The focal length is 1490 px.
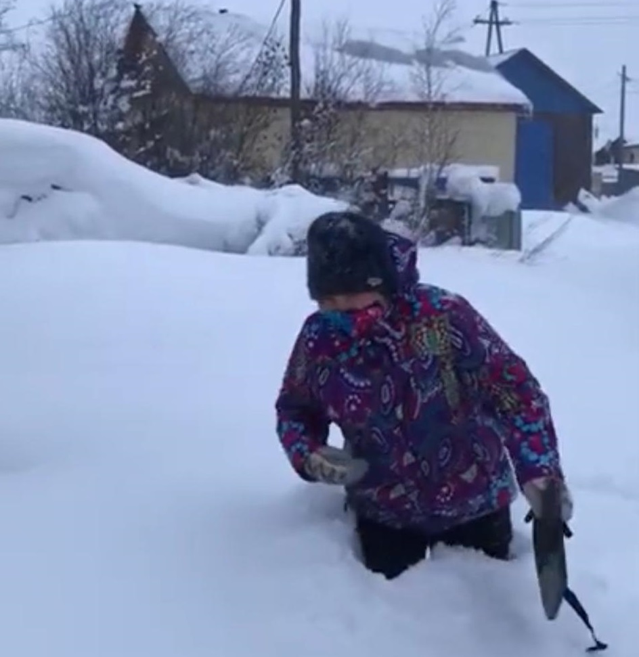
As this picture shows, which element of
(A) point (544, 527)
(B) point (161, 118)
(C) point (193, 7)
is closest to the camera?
(A) point (544, 527)

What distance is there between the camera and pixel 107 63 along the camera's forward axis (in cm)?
1608

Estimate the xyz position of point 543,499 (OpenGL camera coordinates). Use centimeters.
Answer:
(43, -33, -286)

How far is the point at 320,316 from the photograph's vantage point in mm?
3117

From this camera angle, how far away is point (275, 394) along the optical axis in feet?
17.7

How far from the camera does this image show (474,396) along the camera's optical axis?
307 cm

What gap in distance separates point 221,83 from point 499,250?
5.05 meters

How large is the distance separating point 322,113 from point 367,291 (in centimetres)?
1476

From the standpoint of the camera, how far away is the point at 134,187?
31.4ft

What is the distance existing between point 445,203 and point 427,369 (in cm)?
1174

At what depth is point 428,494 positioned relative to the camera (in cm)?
316

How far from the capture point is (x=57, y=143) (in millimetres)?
9531

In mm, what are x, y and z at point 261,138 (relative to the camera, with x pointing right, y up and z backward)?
(-636, 2091, -16344)

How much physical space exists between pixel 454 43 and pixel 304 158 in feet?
44.2

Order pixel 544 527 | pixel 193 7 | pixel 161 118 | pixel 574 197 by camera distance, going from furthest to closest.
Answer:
1. pixel 574 197
2. pixel 193 7
3. pixel 161 118
4. pixel 544 527

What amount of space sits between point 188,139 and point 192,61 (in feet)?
14.3

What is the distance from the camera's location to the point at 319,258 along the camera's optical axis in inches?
120

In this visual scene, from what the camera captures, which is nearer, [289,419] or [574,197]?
[289,419]

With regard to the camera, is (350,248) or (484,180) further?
(484,180)

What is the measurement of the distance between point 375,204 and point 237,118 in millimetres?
2596

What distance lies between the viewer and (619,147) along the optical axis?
60.7 m

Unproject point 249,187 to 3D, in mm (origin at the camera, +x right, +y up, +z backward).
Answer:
(-584, 1174, -12398)

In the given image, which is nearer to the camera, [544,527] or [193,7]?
[544,527]
